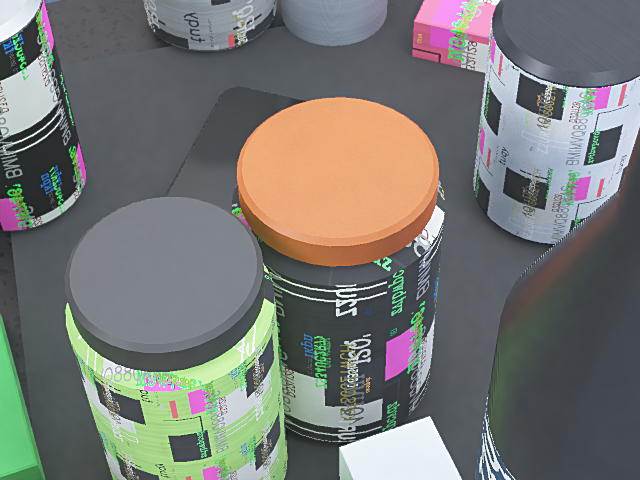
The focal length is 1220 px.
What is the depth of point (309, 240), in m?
0.416
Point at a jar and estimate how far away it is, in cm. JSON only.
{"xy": [346, 259], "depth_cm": 42.1}
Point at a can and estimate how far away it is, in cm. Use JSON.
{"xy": [557, 112], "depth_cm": 51.3}
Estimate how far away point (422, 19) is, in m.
0.649
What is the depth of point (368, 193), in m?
0.428
